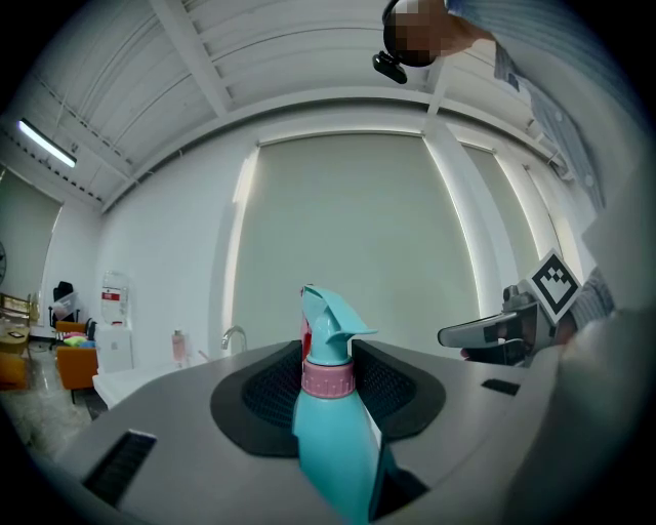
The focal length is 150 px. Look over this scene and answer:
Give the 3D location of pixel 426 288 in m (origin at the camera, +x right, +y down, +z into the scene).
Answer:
(0.557, 0.143, 0.782)

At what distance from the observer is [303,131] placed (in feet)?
3.748

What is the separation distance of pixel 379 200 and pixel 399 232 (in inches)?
9.89

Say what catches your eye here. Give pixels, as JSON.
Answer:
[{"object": "bottle", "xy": [330, 410]}]

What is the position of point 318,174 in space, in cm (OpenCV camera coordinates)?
(-7.3, -65.0, 104.0)

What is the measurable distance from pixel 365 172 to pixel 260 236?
85.8 centimetres

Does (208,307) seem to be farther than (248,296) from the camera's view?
No

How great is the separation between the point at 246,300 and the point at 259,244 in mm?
356

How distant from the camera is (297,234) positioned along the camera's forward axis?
924mm

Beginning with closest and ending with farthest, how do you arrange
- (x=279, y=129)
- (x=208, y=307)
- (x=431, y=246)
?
(x=208, y=307) → (x=431, y=246) → (x=279, y=129)

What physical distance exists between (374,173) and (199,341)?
1.522 meters

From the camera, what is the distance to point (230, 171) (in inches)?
36.43

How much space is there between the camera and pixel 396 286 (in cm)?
79.9

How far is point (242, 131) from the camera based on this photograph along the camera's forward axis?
1.082m

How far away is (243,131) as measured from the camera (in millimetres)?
1080

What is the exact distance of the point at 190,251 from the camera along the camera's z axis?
30.46 inches

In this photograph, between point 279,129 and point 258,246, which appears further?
point 279,129

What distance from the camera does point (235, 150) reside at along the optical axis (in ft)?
3.284
